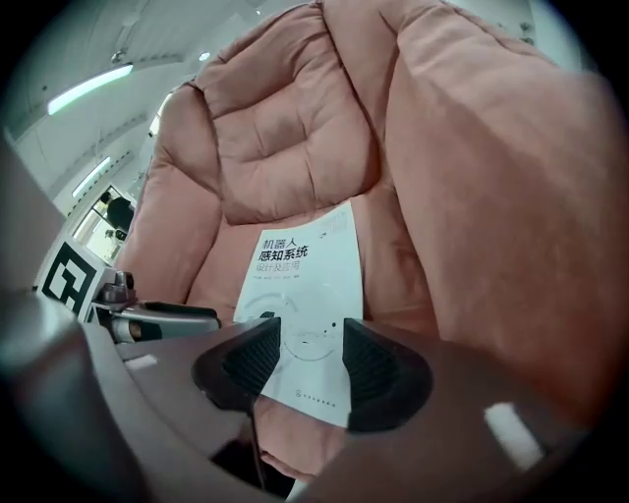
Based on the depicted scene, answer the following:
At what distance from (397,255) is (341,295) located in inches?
2.82

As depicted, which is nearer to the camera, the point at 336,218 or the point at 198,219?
the point at 336,218

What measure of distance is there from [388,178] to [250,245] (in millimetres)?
249

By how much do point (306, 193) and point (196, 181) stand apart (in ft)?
0.841

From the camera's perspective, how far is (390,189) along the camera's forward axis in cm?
17.2

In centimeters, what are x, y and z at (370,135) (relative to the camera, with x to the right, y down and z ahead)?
(8.5, -16.7, 17.7)

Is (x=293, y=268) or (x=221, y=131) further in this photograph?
(x=221, y=131)

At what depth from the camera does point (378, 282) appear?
0.451ft

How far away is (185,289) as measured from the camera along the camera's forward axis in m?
0.218

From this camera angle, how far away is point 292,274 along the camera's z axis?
0.679 feet

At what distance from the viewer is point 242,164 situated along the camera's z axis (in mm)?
276

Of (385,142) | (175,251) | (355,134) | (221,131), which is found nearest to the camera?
(385,142)

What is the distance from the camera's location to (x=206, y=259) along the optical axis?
9.99 inches

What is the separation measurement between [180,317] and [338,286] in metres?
0.162

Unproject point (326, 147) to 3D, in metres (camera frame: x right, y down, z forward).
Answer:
(0.024, -0.161, 0.208)

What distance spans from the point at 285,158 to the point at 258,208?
113mm

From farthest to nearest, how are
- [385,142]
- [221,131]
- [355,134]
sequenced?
[221,131] → [355,134] → [385,142]

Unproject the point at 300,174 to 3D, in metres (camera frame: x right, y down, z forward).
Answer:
(-0.020, -0.135, 0.249)

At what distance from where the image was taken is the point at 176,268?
209mm

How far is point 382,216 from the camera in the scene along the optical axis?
0.162 meters

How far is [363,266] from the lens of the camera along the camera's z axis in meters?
0.155

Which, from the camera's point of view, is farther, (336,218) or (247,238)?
(247,238)

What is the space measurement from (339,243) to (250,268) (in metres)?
0.150
